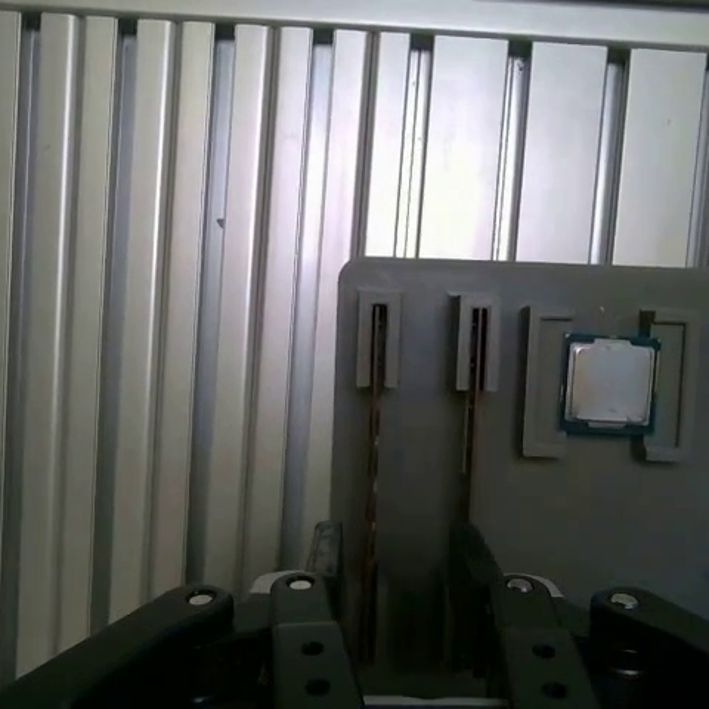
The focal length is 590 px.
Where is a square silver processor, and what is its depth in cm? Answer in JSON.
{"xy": [612, 372], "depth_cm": 21.7}
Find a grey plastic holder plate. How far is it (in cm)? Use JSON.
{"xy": [593, 513], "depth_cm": 23.1}
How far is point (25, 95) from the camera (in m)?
0.237
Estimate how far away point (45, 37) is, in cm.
23.5
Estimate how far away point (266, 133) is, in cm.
23.5
